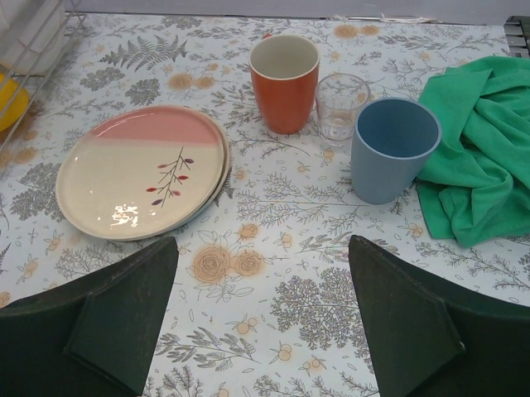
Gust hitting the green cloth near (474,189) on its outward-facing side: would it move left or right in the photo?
left

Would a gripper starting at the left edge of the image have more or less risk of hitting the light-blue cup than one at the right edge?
less

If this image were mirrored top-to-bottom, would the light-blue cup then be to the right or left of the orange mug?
right

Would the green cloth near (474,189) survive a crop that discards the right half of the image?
no

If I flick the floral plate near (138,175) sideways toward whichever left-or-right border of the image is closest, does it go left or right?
left

